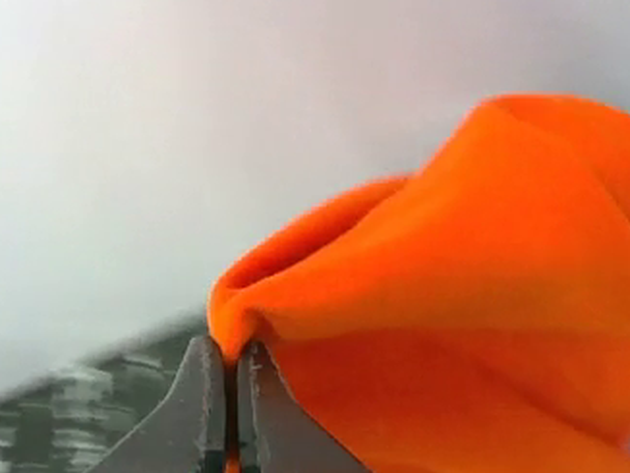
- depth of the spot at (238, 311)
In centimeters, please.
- Approx. 13.8 centimeters.
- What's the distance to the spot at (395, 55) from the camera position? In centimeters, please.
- Approx. 50.9 centimeters.
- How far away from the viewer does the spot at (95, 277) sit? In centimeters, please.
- Approx. 66.2 centimeters.
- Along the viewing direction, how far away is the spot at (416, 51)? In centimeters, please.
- Approx. 51.0 centimeters.
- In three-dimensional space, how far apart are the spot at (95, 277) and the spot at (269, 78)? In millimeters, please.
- Approx. 270 millimeters.
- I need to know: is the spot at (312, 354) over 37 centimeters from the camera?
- Nope.
